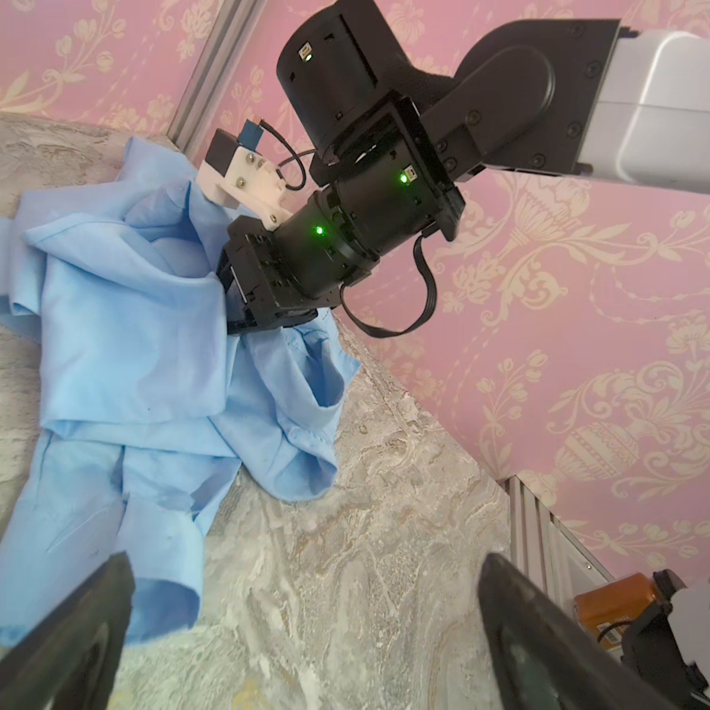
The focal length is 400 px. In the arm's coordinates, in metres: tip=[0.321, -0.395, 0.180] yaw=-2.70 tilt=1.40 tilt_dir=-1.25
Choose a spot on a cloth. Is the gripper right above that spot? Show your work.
Cloth: pixel (130, 344)
Going straight down, the gripper lands: below the picture
Gap right in the picture ~ -0.055 m
Gap up in the picture ~ 0.170 m
Picture right, in the arm's axes = (cos(yaw), sin(yaw)) = (cos(-2.70), sin(-2.70)) = (-0.904, -0.427)
Picture up, in the arm's axes = (-sin(yaw), cos(yaw)) = (0.427, -0.904)
Move = gap right * picture right + gap up * picture up = -0.055 * (-0.904, -0.427) + 0.170 * (0.427, -0.904) = (0.122, -0.130) m
Target = tip + move = (0.321, -0.395) + (0.122, -0.130) = (0.443, -0.525) m
Distance to move = sqrt(0.122**2 + (-0.130)**2) = 0.178 m
Lined up (within 0.02 m)? 0.178 >= 0.02, so no
